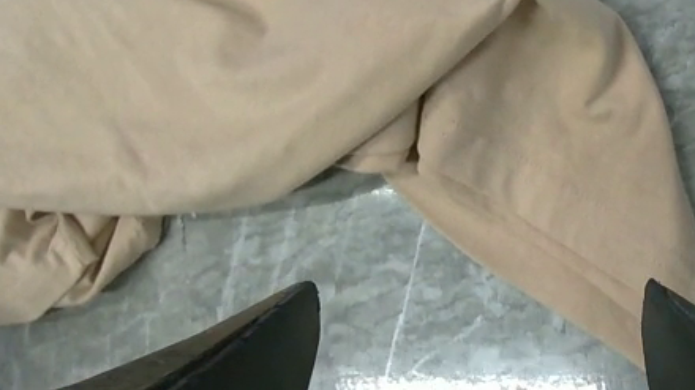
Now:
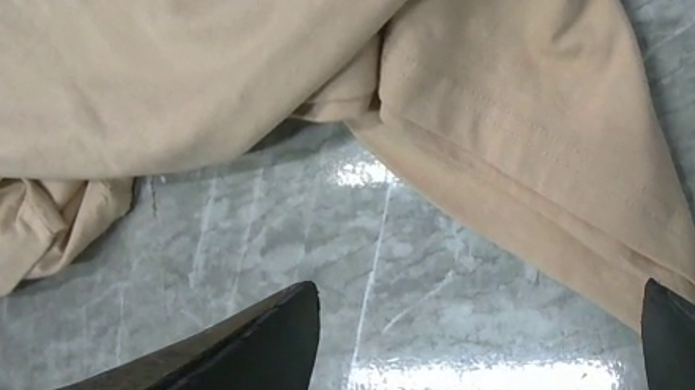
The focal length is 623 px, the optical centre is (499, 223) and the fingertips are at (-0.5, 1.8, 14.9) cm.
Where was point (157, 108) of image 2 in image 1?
[198, 152]
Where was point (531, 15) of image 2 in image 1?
[566, 82]
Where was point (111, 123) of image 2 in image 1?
[152, 165]
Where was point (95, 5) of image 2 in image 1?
[138, 50]
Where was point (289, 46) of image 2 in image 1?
[337, 104]
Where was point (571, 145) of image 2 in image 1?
[600, 203]
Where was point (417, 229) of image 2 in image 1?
[447, 275]
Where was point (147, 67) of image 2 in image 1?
[190, 112]
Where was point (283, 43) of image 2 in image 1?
[331, 101]
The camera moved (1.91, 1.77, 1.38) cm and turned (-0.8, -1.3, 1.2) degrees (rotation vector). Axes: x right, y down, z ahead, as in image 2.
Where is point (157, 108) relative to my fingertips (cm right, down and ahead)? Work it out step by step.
In image 1: (198, 152)
Lens distortion: small
Corrected for the turn = (198, 152) rotated by (0.8, 1.3, -1.2) degrees = (213, 150)
Shift in x = 213 − 157 = 56 px
Pixels from centre = 213 − 499 = -286 px
Depth = (focal length × move right − pixels from centre × move ahead) / shift = (623 × 1.91 − (-286) × 1.38) / 56 = (1189.93 − (-394.68)) / 56 = 1584.61 / 56 = 28.3 cm
Right of the camera ≈ -15.8 cm
Down from the camera ≈ -5.3 cm
From the fingertips = (right, down, depth) − fingertips = (-15.8, -5.3, 28.3) − (-0.5, 1.8, 14.9) = (-15.3, -7.1, 13.4) cm
Between the fingers? no
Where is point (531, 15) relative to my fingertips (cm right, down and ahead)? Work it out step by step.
In image 1: (566, 82)
Lens distortion: small
Corrected for the turn = (566, 82) rotated by (0.8, 1.3, -1.2) degrees = (577, 71)
Shift in y = 71 − 15 = 56 px
Pixels from centre = 71 − 223 = -152 px
Depth = (focal length × move down − pixels from centre × move ahead) / shift = (623 × 1.77 − (-152) × 1.38) / 56 = (1102.71 − (-209.76)) / 56 = 1312.47 / 56 = 23.4 cm
Right of the camera = (x − centre x) × depth / focal length = (531 − 499) × 23.4 / 623 = 1.2 cm
Down from the camera = (y − centre y) × depth / focal length = (15 − 223) × 23.4 / 623 = -7.8 cm
From the fingertips = (right, down, depth) − fingertips = (1.2, -7.8, 23.4) − (-0.5, 1.8, 14.9) = (1.7, -9.6, 8.5) cm
Between the fingers? no
